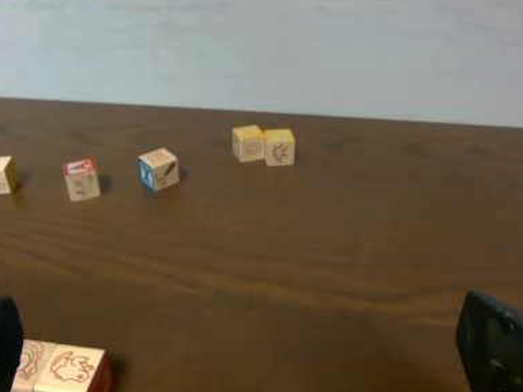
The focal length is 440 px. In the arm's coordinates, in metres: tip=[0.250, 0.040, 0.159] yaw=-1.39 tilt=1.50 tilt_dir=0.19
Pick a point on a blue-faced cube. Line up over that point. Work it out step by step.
Blue-faced cube: at (160, 165)
Where the gripper would land: below the picture
Error right in the picture: about -0.077 m
Error up in the picture: about 0.312 m
Picture right, in the arm's axes = (cos(yaw), sin(yaw)) = (cos(-1.39), sin(-1.39)) = (0.180, -0.984)
Picture up, in the arm's axes = (-sin(yaw), cos(yaw)) = (0.984, 0.180)
Move = error right * picture right + error up * picture up = -0.077 * (0.180, -0.984) + 0.312 * (0.984, 0.180) = (0.293, 0.132) m
Goal = tip + move = (0.250, 0.040) + (0.293, 0.132) = (0.543, 0.172) m
Length of the move = sqrt(0.293^2 + 0.132^2) = 0.321 m
Already lined up (within 0.02 m)? 0.321 >= 0.02, so no
